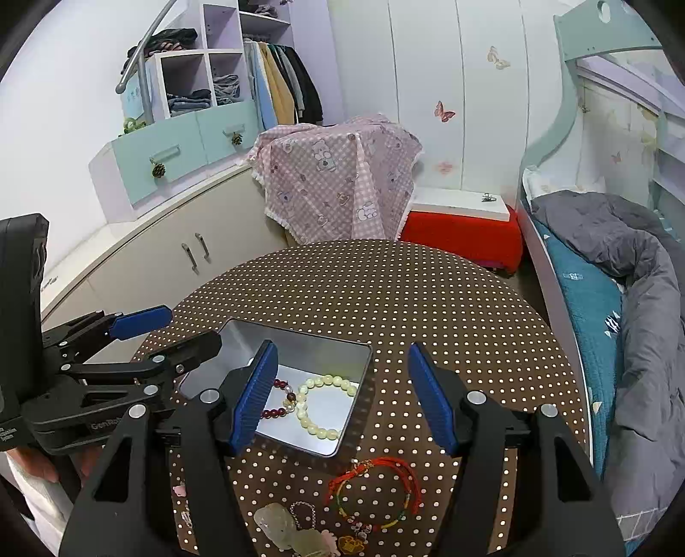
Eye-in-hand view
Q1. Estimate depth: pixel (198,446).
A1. 5.0 cm

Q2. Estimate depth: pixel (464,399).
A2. 7.0 cm

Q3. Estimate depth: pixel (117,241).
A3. 54.4 cm

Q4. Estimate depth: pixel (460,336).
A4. 26.4 cm

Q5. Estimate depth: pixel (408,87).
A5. 117.6 cm

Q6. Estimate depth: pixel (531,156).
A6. 110.2 cm

